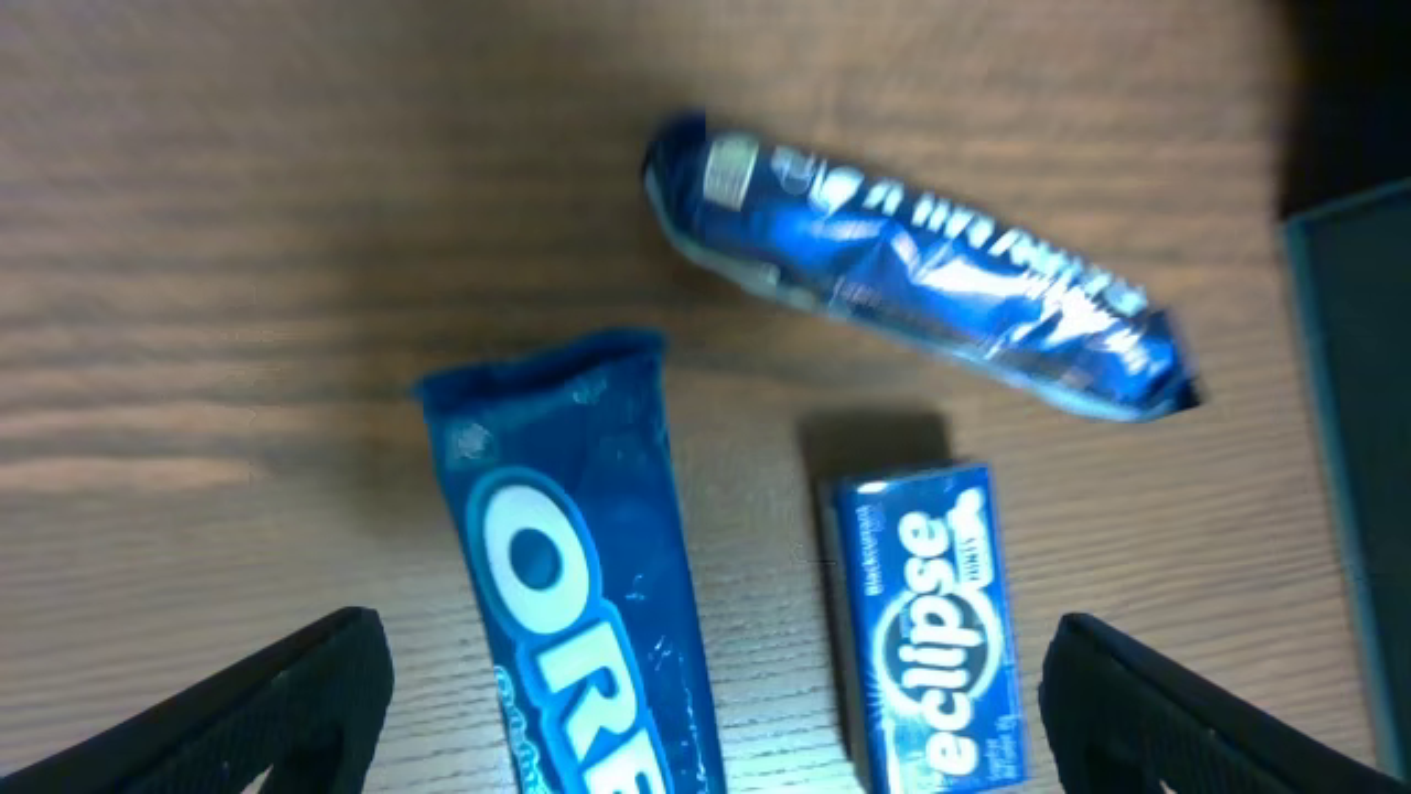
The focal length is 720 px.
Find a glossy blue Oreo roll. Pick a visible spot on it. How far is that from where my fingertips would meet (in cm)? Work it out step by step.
Where the fingertips would meet: at (703, 650), depth ≈ 9.5 cm
Glossy blue Oreo roll: at (545, 422), depth ≈ 14.3 cm
Forward = object depth − fingertip depth = 14.3 − 9.5 = 4.8 cm
Right of the fingertips ≈ -3.2 cm
Down from the fingertips ≈ -2.9 cm
Distance = √(forward² + right² + down²) = √(4.8² + (-3.2)² + (-2.9)²) = 6.5 cm
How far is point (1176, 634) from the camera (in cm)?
19.8
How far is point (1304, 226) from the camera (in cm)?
19.9
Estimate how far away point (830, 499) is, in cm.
17.2
